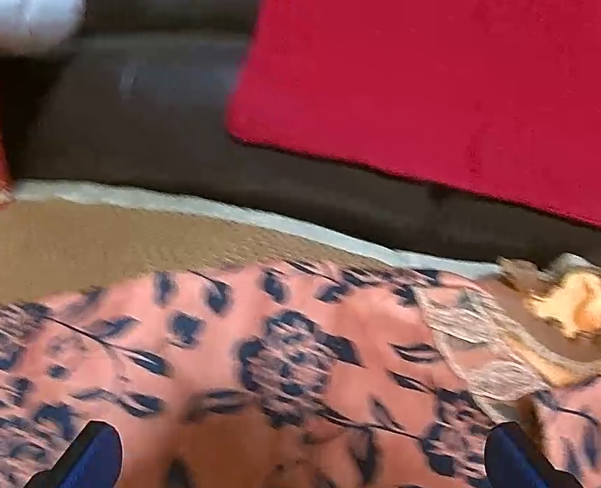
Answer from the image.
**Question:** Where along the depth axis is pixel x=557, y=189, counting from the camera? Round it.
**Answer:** 14 inches.

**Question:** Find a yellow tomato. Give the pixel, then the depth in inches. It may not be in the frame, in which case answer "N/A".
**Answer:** N/A

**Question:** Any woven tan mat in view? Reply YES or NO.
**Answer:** YES.

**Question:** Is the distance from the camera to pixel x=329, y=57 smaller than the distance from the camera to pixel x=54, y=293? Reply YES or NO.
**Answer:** NO.

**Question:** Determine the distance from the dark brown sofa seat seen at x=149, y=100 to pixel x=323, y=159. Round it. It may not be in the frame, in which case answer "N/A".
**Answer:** 7 inches.

